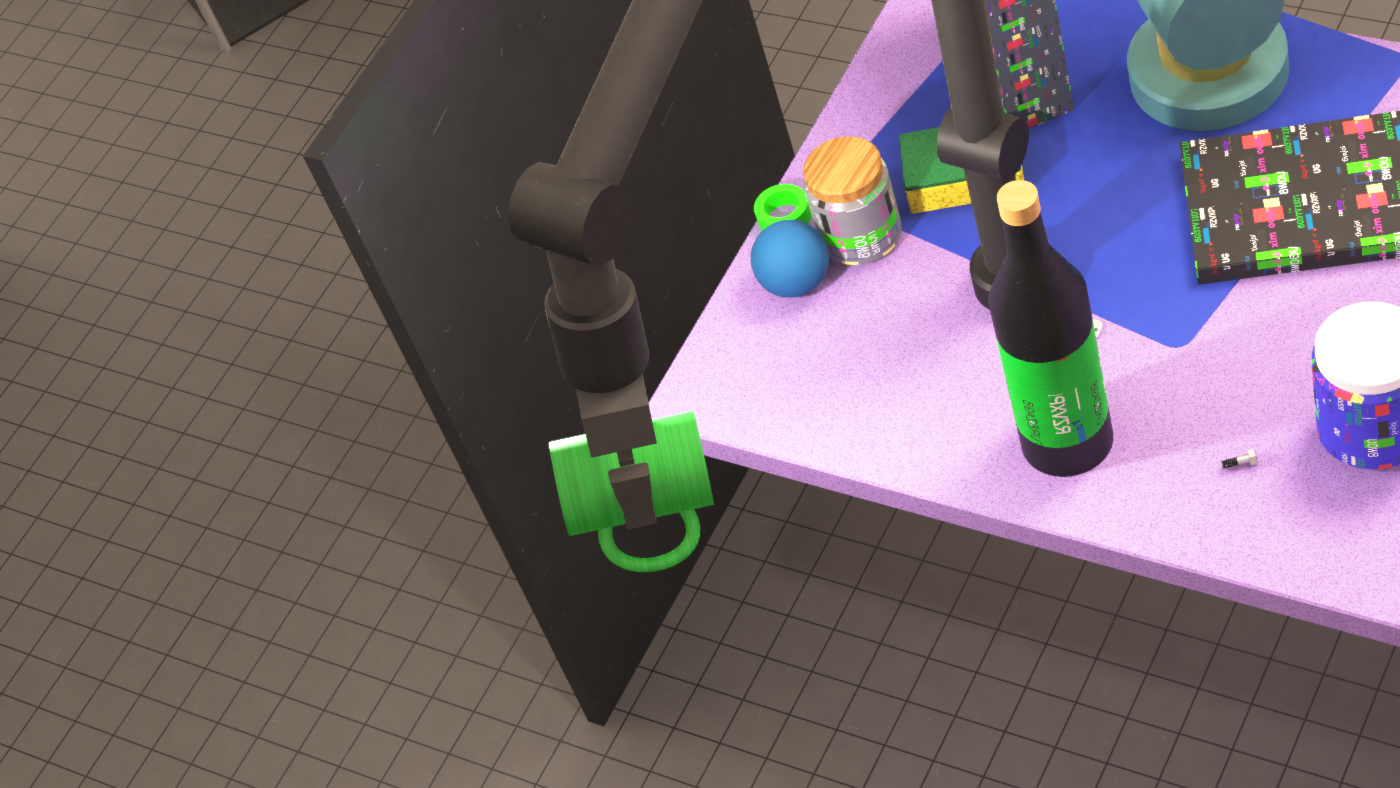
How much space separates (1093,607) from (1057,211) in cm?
62.4

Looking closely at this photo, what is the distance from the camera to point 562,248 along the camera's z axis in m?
1.62

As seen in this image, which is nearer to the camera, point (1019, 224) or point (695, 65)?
point (1019, 224)

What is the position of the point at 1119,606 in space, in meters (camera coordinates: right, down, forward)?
(0.444, 0.225, 2.795)

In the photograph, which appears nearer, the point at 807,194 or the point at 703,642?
the point at 807,194

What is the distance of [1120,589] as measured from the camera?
280.8 centimetres

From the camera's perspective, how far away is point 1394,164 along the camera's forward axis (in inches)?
88.27

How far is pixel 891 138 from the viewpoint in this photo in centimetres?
242.4

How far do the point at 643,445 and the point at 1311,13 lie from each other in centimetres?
179.0

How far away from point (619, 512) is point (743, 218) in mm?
1099

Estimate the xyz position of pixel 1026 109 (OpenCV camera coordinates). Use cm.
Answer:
(29.3, -25.5, 237.2)

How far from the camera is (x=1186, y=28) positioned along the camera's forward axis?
2245mm

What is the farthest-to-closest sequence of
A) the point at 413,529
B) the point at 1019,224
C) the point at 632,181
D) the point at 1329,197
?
1. the point at 413,529
2. the point at 632,181
3. the point at 1329,197
4. the point at 1019,224

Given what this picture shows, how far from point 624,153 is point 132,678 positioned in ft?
5.25

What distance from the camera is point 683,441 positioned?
70.73 inches

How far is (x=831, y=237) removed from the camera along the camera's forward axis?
2.31m

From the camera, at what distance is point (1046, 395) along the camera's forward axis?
2065 millimetres

